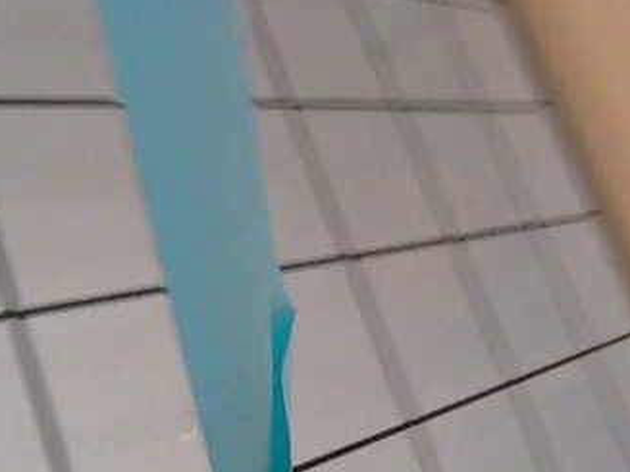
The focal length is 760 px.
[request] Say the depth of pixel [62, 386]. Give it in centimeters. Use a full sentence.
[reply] Measured from the camera, pixel [62, 386] is 30.3 cm away.
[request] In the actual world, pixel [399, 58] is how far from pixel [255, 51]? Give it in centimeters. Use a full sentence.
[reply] Measured in 3D, the distance from pixel [399, 58] to pixel [255, 51] is 13.7 cm.
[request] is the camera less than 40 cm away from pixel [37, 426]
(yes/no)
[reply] yes
